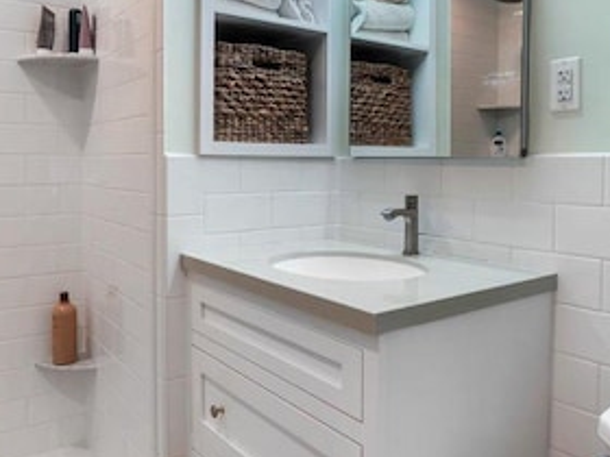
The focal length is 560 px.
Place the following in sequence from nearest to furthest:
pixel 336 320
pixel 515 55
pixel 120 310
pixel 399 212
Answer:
pixel 336 320 < pixel 515 55 < pixel 399 212 < pixel 120 310

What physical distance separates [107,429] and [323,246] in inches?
42.0

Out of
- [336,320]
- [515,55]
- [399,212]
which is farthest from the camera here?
[399,212]

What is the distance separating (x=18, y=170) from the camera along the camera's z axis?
213cm

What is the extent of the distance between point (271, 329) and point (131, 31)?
1066 mm

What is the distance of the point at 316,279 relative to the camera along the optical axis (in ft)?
3.95

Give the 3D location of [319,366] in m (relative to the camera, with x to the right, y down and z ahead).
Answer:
(0.03, 0.26, 1.11)

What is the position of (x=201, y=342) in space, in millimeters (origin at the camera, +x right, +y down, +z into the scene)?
(-266, 290, 1524)

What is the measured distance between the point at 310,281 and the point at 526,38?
0.75 meters

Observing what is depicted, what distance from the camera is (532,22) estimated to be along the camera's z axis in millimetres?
1237

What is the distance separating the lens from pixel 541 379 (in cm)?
124

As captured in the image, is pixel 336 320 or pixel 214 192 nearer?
pixel 336 320

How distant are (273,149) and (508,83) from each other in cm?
71

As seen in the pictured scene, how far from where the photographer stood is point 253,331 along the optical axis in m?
1.30

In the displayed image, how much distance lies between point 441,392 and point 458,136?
68 centimetres

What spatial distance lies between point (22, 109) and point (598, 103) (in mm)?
1950

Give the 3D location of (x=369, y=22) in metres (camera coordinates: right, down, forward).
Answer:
(0.20, -0.64, 1.65)

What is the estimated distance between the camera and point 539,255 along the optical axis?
1.27 metres

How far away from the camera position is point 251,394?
1314mm

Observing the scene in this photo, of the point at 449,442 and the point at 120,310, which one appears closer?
the point at 449,442

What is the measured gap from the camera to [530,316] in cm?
120

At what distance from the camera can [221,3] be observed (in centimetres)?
154

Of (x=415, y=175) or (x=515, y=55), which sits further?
(x=415, y=175)
